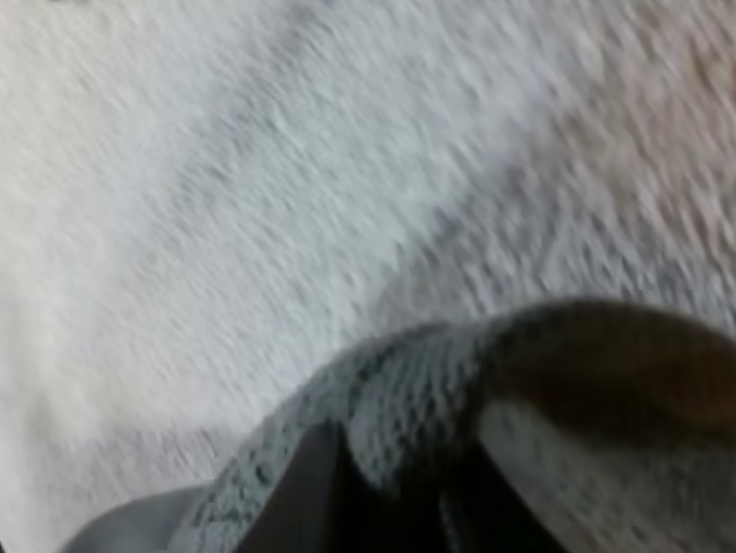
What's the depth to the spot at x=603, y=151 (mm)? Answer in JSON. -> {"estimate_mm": 148}
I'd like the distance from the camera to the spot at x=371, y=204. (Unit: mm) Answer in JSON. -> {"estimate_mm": 195}
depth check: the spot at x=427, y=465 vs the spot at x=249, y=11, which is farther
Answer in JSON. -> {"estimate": "spot at x=249, y=11"}
